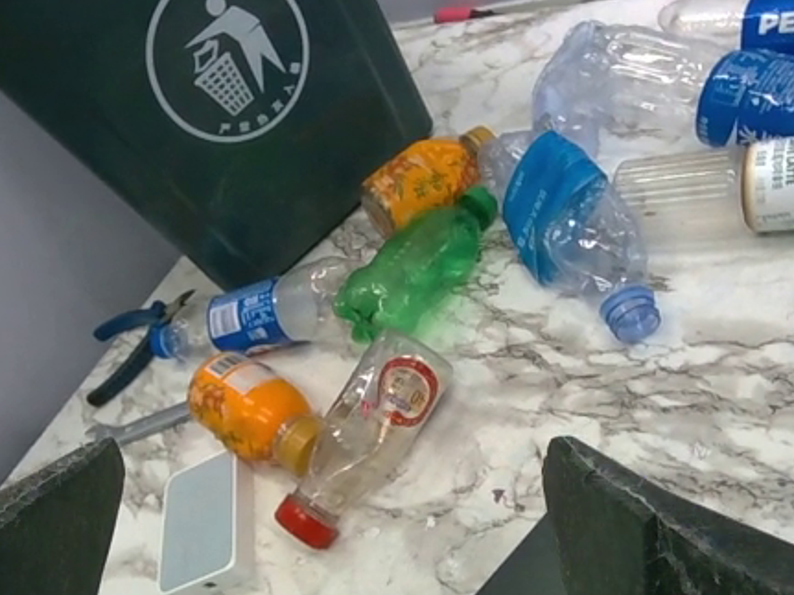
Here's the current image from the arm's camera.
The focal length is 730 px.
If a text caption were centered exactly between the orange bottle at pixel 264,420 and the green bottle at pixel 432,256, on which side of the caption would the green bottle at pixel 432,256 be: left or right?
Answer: right
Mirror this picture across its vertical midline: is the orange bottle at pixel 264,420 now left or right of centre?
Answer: right
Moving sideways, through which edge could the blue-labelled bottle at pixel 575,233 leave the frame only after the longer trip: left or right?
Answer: left
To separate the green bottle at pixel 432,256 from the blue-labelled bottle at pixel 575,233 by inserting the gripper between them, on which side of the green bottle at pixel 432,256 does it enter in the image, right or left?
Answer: right
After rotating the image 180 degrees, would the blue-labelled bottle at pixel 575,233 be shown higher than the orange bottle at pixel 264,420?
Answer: no
